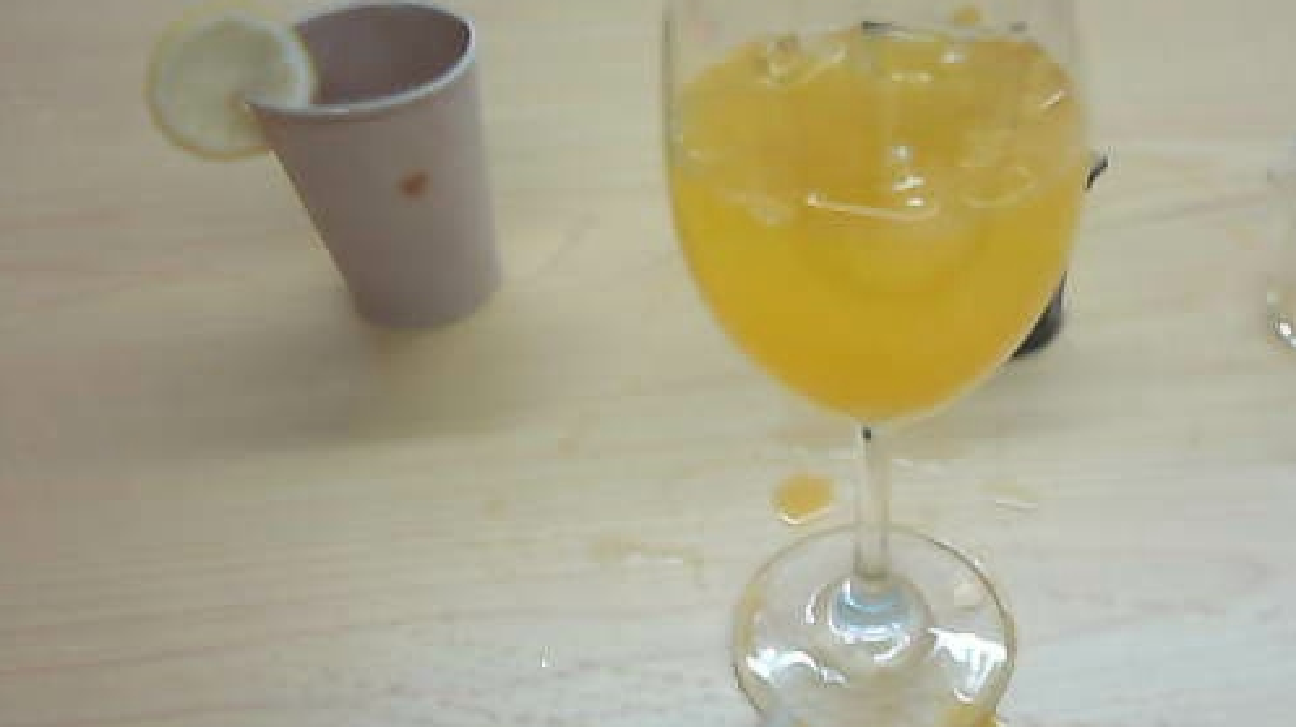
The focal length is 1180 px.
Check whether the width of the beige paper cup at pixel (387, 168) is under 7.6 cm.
yes
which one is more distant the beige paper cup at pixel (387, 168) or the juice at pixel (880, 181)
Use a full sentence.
Of the pair the beige paper cup at pixel (387, 168) and the juice at pixel (880, 181), the one farther out is the beige paper cup.
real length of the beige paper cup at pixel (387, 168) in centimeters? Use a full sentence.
The object referred to as the beige paper cup at pixel (387, 168) is roughly 11.1 cm long.
